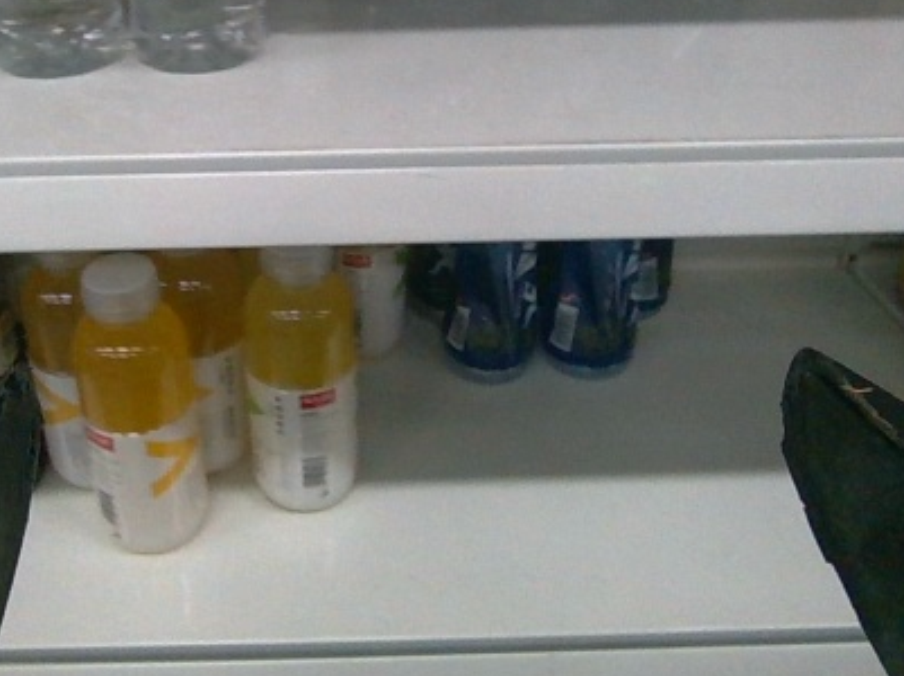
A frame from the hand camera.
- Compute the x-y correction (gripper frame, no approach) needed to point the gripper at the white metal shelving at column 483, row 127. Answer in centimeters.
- Right: 5.6 centimeters, down: 8.5 centimeters.
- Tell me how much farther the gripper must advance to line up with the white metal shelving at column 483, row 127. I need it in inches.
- About 9.9 inches.
